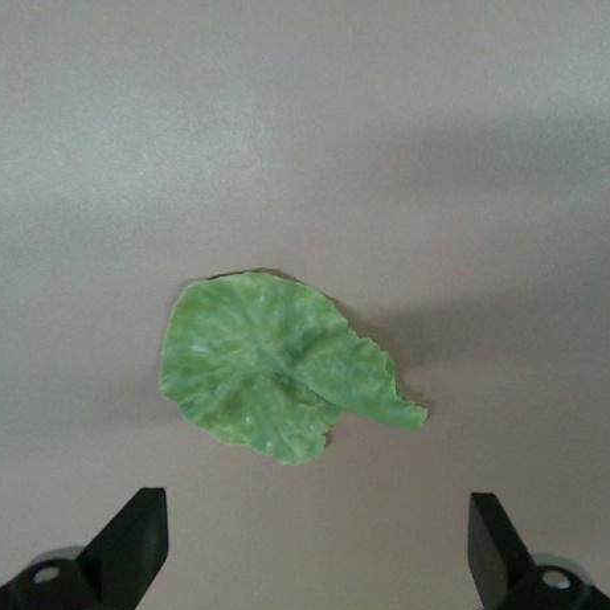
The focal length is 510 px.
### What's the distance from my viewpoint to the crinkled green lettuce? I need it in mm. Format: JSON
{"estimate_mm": 280}

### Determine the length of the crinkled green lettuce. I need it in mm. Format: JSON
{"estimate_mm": 149}

